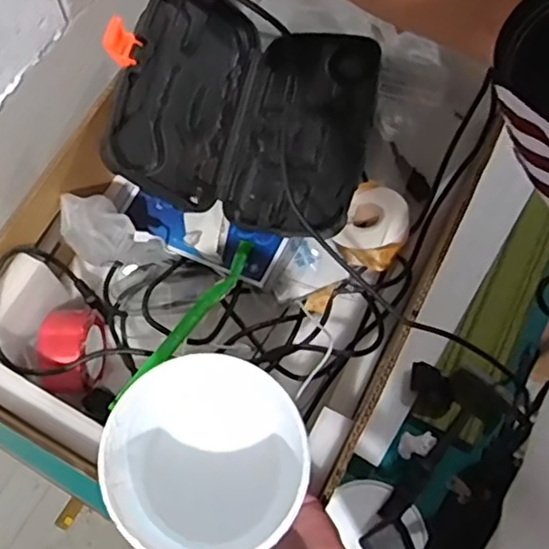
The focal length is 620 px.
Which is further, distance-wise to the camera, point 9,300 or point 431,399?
point 431,399

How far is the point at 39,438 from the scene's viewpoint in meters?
0.526

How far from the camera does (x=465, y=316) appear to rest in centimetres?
77.1

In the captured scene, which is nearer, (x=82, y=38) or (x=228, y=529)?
(x=228, y=529)

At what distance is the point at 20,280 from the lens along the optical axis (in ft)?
2.011

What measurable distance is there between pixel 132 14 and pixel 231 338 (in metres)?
0.373

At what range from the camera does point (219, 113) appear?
0.730m

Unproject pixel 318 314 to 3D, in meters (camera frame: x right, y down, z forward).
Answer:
(0.048, 0.044, 0.682)

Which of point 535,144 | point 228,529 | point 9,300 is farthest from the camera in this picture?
point 9,300

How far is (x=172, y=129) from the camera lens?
2.234 feet

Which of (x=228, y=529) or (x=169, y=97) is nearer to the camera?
(x=228, y=529)

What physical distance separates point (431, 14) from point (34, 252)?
0.449 m

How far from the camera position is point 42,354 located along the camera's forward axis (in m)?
0.628

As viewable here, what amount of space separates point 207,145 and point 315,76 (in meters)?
0.151

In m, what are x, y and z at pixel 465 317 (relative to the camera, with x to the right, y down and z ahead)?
(0.235, 0.053, 0.772)

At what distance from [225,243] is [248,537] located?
0.344m

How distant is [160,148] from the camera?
0.671 meters

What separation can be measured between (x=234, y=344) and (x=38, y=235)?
0.754 ft

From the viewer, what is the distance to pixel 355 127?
69.5cm

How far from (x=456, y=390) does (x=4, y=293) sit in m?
0.505

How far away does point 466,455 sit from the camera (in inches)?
28.14

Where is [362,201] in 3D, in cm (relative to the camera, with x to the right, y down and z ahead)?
(10.3, -8.6, 73.6)

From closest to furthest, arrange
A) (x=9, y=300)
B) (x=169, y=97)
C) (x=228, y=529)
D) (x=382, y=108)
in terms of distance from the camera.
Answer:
(x=228, y=529) → (x=9, y=300) → (x=169, y=97) → (x=382, y=108)
